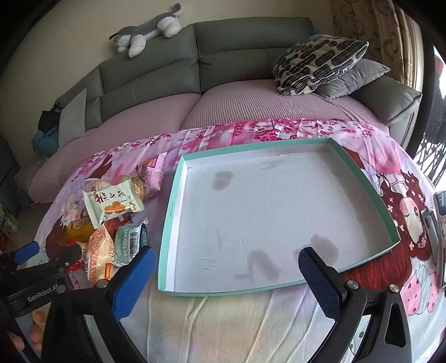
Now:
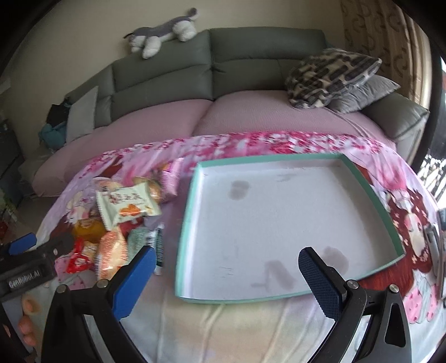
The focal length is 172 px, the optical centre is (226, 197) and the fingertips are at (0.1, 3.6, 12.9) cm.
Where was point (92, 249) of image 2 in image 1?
[82, 248]
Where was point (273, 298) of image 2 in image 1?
[257, 290]
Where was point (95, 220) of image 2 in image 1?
[86, 220]
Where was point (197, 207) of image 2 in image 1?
[181, 201]
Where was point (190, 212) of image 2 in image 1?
[173, 206]
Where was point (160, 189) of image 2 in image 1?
[144, 185]
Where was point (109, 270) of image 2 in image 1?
[97, 267]
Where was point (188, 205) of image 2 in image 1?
[171, 199]
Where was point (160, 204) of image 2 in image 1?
[144, 199]
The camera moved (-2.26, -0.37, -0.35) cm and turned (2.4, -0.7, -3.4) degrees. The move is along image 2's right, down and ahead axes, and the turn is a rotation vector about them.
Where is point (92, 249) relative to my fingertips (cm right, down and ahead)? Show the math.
Same point in image 1: (82, 248)
Lens distortion: too large to triangulate
Estimated depth ≈ 17.9 cm
Right of the camera ≈ -18.9 cm
Down from the camera ≈ 7.3 cm
Offset = (right, down, depth) − fingertips = (-18.9, 7.3, 17.9) − (0.1, 3.6, 12.9) = (-19.0, 3.7, 5.0) cm
If I closed now, would that point be between the fingertips? no
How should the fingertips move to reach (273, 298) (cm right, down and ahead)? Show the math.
Same point in image 1: (257, 290)
Lens distortion: too large to triangulate
Estimated depth ≈ 15.3 cm
Right of the camera ≈ 5.0 cm
Down from the camera ≈ 10.6 cm
Offset = (right, down, depth) − fingertips = (5.0, 10.6, 15.3) − (0.1, 3.6, 12.9) = (4.9, 7.0, 2.4) cm
If I closed now, would that point be between the fingertips? no
